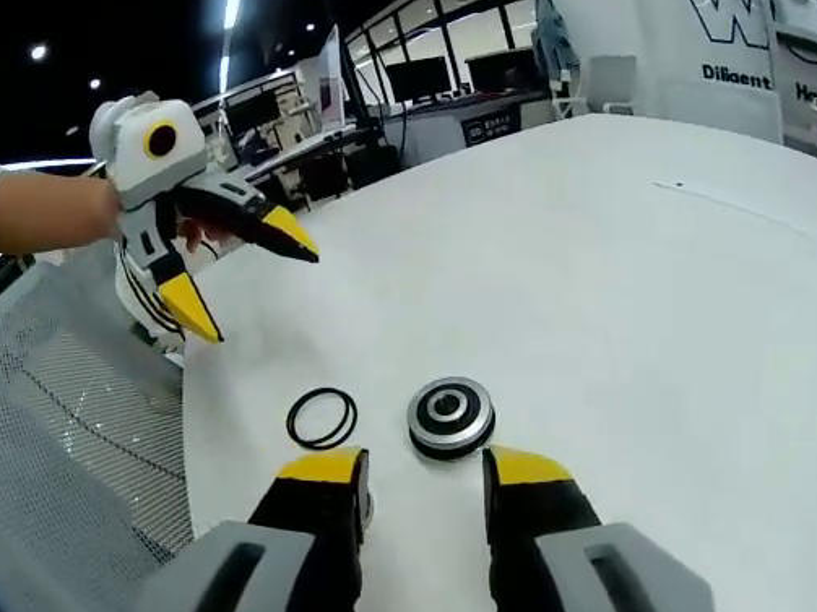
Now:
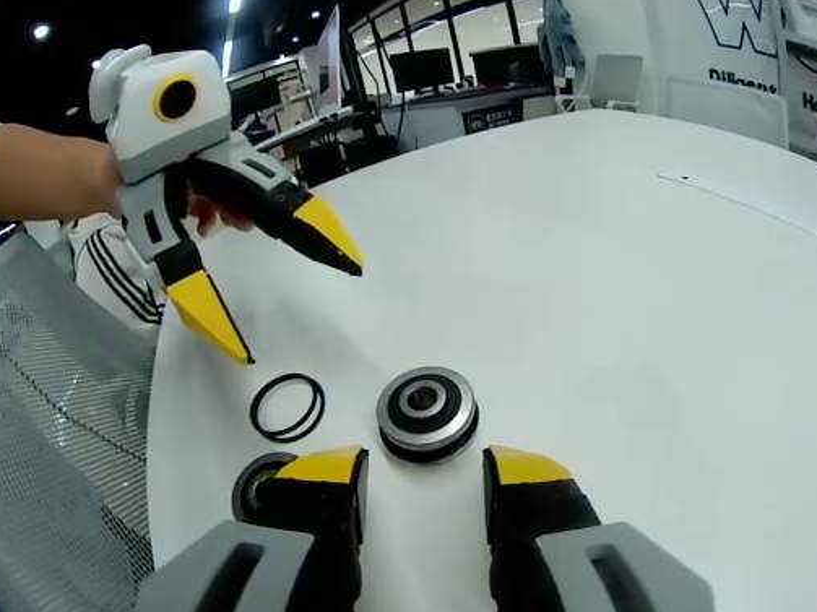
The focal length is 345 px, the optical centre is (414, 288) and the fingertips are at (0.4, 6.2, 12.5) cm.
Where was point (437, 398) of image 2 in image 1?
[460, 404]
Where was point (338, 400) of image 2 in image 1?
[369, 409]
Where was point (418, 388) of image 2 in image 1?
[443, 396]
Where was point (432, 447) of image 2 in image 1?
[455, 446]
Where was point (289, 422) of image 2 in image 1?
[325, 432]
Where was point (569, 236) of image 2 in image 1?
[568, 250]
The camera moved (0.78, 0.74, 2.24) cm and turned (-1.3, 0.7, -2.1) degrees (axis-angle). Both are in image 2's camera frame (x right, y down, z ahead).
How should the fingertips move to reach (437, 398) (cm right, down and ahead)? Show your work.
Same point in image 1: (460, 404)
Lens distortion: small
Corrected for the turn = (460, 404) rotated by (1.3, -0.7, 2.1) degrees = (451, 397)
Parallax in x = 451 - 437 = 14 px
Pixels from centre = 451 - 414 = 37 px
Depth = (focal length × move right - pixels from centre × move ahead) / parallax = (345 × 0.78 - 37 × 2.24) / 14 = (269.1 - 82.88) / 14 = 186.22 / 14 = 13.3 cm
Right of the camera ≈ 0.9 cm
Down from the camera ≈ 4.4 cm
Offset = (right, down, depth) - fingertips = (0.9, 4.4, 13.3) - (0.4, 6.2, 12.5) = (0.5, -1.8, 0.8) cm
If I closed now, would that point be between the fingertips? maybe
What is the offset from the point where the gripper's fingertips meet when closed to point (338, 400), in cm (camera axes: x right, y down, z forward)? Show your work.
Same point in image 1: (369, 409)
Lens distortion: small
Corrected for the turn = (369, 409) rotated by (1.3, -0.7, 2.1) degrees = (361, 399)
Parallax in x = 361 - 338 = 23 px
Pixels from centre = 361 - 414 = -53 px
Depth = (focal length × move right - pixels from centre × move ahead) / parallax = (345 × 0.78 - (-53) × 2.24) / 23 = (269.1 - (-118.72)) / 23 = 387.82 / 23 = 16.9 cm
Right of the camera ≈ -3.9 cm
Down from the camera ≈ 5.8 cm
Offset = (right, down, depth) - fingertips = (-3.9, 5.8, 16.9) - (0.4, 6.2, 12.5) = (-4.3, -0.4, 4.4) cm
If I closed now, would that point be between the fingertips? no
